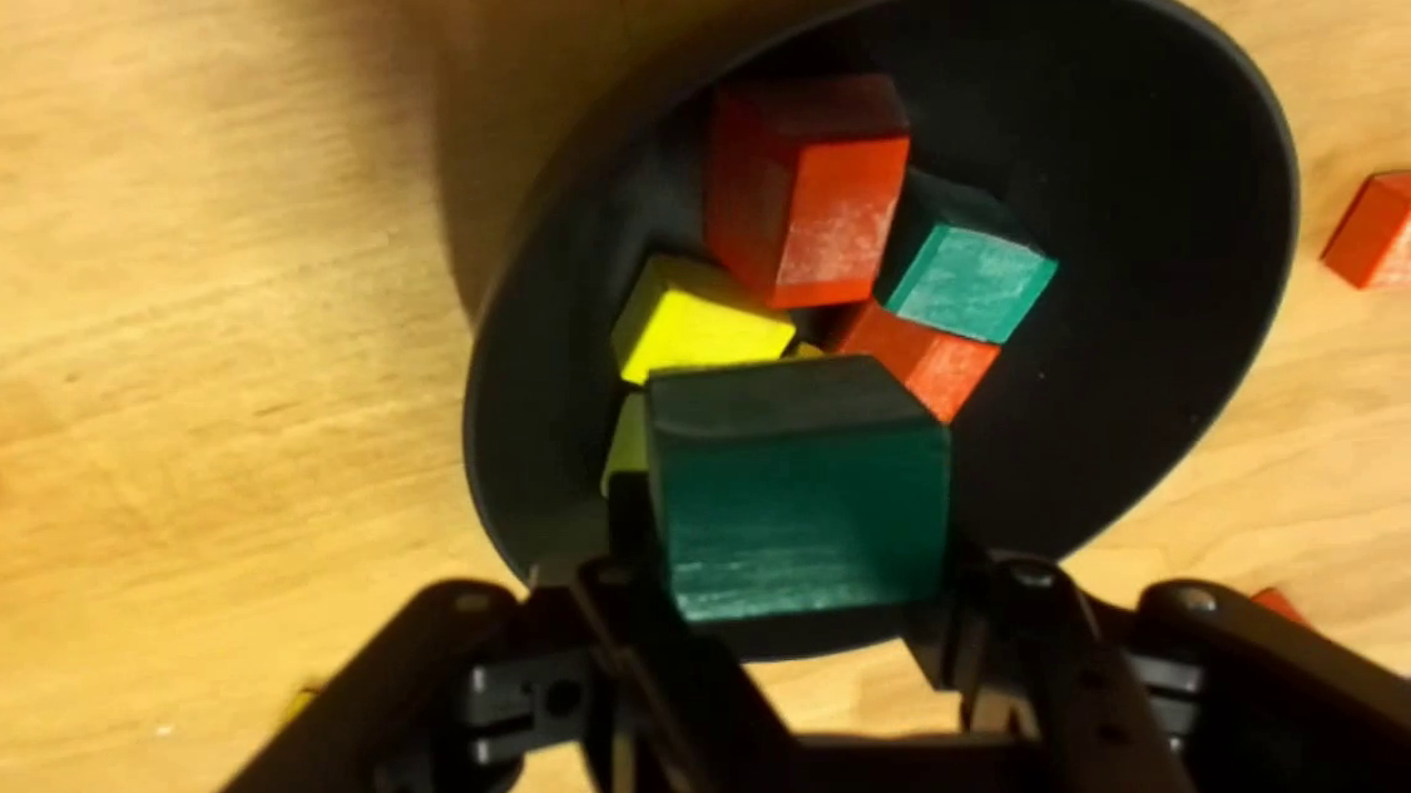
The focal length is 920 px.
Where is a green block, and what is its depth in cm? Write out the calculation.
Position in the image: (795, 442)
Endpoints: (653, 500), (948, 471)
Apparent size = √((948 - 653)² + (500 - 471)²) = 296 px
Physical size ≈ 4.2 cm
Depth = focal length · physical size / apparent size = 920 · 4.2 / 296 = 13.1 cm
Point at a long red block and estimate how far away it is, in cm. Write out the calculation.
Position in the image: (806, 133)
Endpoints: (807, 79), (807, 306)
Apparent size = 306 - 79 = 227 px
Physical size ≈ 4.8 cm
Depth = focal length · physical size / apparent size = 920 · 4.8 / 227 = 19.5 cm
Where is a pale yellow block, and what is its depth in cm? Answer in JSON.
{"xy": [694, 323], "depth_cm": 22.5}
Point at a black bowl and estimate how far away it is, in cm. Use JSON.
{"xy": [1095, 110], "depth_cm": 20.6}
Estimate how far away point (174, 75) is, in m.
0.186
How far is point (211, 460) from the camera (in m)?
0.253
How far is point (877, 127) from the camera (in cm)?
18.6
